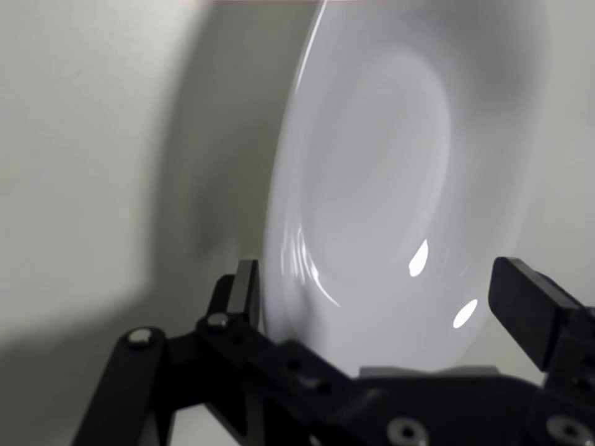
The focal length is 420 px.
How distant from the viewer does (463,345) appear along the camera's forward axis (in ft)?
0.80

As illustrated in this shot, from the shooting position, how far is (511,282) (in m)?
0.15

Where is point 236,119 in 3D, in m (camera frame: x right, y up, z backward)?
(-0.022, 0.037, -0.153)

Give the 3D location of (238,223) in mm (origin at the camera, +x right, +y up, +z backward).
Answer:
(-23, 0, -164)

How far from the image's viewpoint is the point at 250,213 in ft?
0.55

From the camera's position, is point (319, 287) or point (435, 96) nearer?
point (319, 287)

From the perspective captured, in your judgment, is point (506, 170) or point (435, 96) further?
point (506, 170)

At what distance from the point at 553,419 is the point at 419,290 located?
17.8cm

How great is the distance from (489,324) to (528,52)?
0.24 m

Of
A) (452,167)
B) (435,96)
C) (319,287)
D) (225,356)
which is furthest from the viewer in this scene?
(452,167)

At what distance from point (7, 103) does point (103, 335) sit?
2.93 inches

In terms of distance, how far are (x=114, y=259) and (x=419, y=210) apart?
17.3cm

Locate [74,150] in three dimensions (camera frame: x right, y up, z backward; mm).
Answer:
(-63, 20, -119)

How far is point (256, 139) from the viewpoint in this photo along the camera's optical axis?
0.527ft

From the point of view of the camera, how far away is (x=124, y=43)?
121mm

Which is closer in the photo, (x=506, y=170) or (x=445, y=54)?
(x=445, y=54)

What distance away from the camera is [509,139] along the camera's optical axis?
0.25 meters

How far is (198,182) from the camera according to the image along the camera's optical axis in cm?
14.8

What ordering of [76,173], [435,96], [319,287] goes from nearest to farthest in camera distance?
[76,173] < [319,287] < [435,96]

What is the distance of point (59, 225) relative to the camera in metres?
0.12

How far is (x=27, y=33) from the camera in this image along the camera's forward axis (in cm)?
10.5

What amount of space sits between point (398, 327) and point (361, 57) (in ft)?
0.47

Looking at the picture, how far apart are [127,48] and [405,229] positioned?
17.1 centimetres
